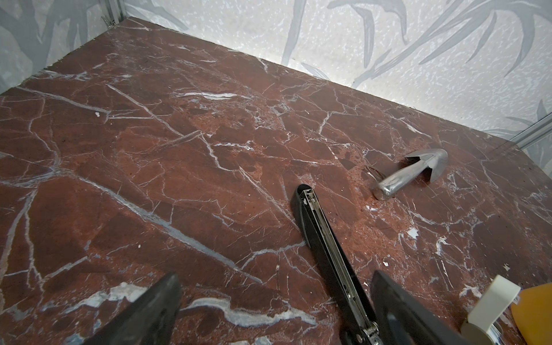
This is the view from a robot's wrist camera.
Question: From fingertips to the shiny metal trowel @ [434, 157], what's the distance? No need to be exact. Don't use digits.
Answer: forty-one centimetres

